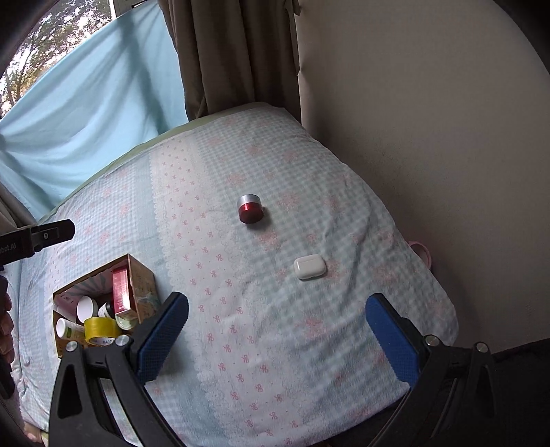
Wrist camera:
please estimate depth for the spot at pixel (165,293)
Reply in plain English.
The camera depth at the spot at pixel (165,293) is 40.8 centimeters.
Find the real distance, not the image one, between the bed @ (309,344) and the spot at pixel (165,293). Reply in plain English.
The distance of the bed @ (309,344) from the spot at pixel (165,293) is about 31.9 centimeters.
How far apart are the spot at pixel (250,109) and the spot at pixel (278,334) in real space, point to point? Reply in plain English.
Going straight from the spot at pixel (250,109) to the spot at pixel (278,334) covers 79.8 centimeters.
Given 50 centimeters, is the bed @ (309,344) nearer the camera than that? Reply YES or NO.
YES.
From where the camera sits, does the spot at pixel (130,93) lie nearer than the spot at pixel (396,162)? Reply YES or NO.
NO.
Distance of the spot at pixel (250,109) from the lens? Reply in plain English.
The distance from the camera to the spot at pixel (250,109) is 74.2 centimeters.
Tell me if the spot at pixel (256,200) is beyond 19 centimeters from the camera. Reply YES or NO.
YES.
Depth to the spot at pixel (278,334), please. Reply in plain English.
The depth of the spot at pixel (278,334) is 35.2 centimeters.
